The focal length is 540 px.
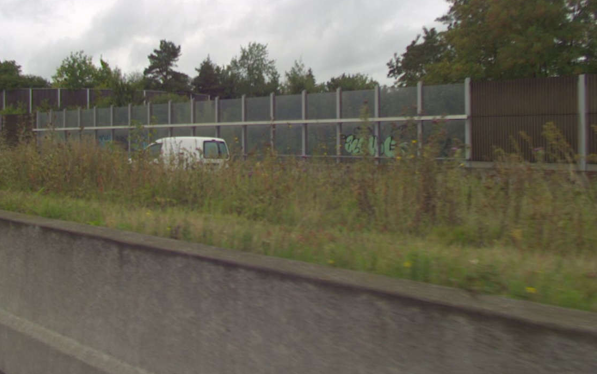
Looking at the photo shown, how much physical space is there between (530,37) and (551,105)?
23.7ft

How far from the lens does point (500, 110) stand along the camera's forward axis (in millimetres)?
22489

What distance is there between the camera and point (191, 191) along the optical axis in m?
5.26

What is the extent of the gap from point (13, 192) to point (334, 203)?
179 inches

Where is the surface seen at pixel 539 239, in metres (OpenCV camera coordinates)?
(1.47, 0.30, 3.63)

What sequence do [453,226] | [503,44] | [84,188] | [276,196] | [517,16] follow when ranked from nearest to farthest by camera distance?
1. [453,226]
2. [276,196]
3. [84,188]
4. [517,16]
5. [503,44]

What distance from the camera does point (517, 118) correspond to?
72.9ft

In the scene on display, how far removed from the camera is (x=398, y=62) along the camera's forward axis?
43109 millimetres

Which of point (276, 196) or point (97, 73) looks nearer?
point (276, 196)

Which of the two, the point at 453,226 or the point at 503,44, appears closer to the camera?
the point at 453,226

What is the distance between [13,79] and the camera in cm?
6980

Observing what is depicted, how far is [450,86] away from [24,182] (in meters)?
29.6

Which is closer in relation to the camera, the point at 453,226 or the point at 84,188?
the point at 453,226

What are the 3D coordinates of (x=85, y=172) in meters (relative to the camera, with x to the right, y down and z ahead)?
(-3.02, -0.19, 7.28)

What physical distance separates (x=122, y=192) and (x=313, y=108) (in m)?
21.9

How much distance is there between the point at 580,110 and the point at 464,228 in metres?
19.7

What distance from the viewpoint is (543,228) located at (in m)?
3.88

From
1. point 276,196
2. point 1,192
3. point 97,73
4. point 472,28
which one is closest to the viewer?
point 276,196

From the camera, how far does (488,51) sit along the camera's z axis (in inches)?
1241

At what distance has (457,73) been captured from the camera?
31.0 meters

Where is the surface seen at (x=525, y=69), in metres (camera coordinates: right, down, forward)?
(11.38, -5.87, 28.76)

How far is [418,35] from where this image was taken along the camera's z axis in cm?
4040

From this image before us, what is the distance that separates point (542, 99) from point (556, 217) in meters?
19.7
